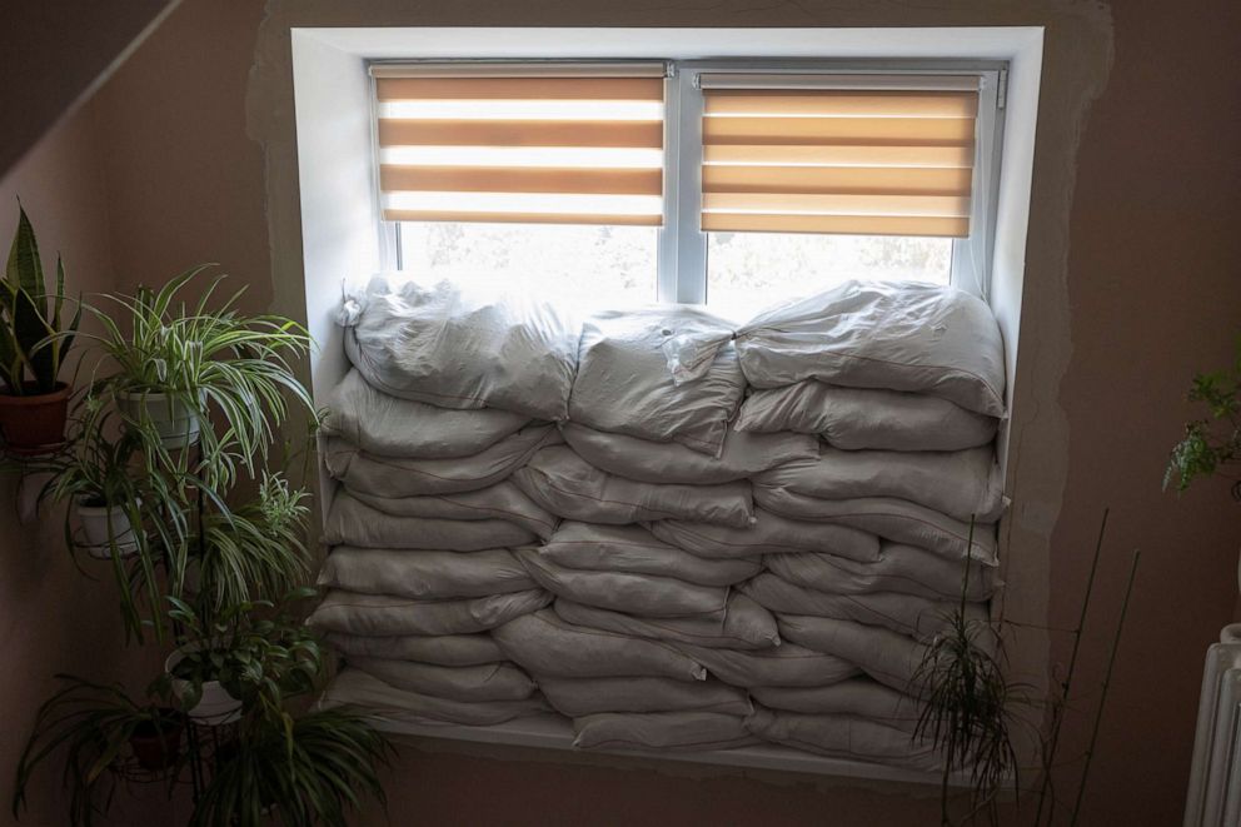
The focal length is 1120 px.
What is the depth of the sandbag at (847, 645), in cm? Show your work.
Endpoints: (777, 616), (927, 676)
Physical span ≈ 37.6 cm
Span in pixels = √((927 - 777)² + (676 - 616)²) = 162 px
Depth = focal length × physical span / span in pixels = 1120 × 37.6 / 162 = 260.0 cm
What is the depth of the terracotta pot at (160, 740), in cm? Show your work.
Endpoints: (157, 709), (157, 772)
Physical span ≈ 14.3 cm
Span in pixels = 772 - 709 = 63 px
Depth = focal length × physical span / span in pixels = 1120 × 14.3 / 63 = 254.2 cm
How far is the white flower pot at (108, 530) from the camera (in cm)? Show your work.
Endpoints: (81, 531), (134, 531)
Physical span ≈ 10.8 cm
Span in pixels = 134 - 81 = 53 px
Depth = focal length × physical span / span in pixels = 1120 × 10.8 / 53 = 228.2 cm
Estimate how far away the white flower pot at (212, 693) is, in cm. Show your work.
Endpoints: (166, 659), (235, 721)
Physical span ≈ 20.0 cm
Span in pixels = √((235 - 166)² + (721 - 659)²) = 93 px
Depth = focal length × physical span / span in pixels = 1120 × 20.0 / 93 = 240.9 cm
